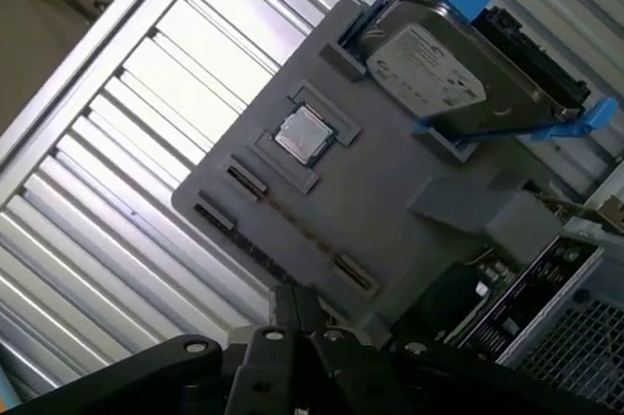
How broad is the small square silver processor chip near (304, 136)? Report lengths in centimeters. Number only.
3.6
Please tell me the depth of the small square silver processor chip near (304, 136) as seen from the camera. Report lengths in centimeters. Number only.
35.5
